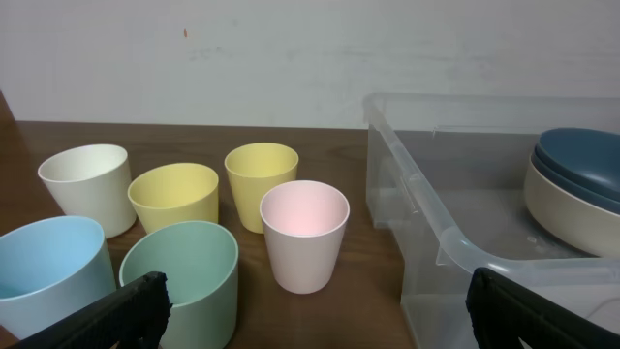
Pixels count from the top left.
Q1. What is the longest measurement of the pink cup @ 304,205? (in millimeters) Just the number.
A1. 99

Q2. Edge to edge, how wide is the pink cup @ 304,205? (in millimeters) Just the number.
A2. 66

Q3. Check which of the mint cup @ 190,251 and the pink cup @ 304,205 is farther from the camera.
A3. pink cup

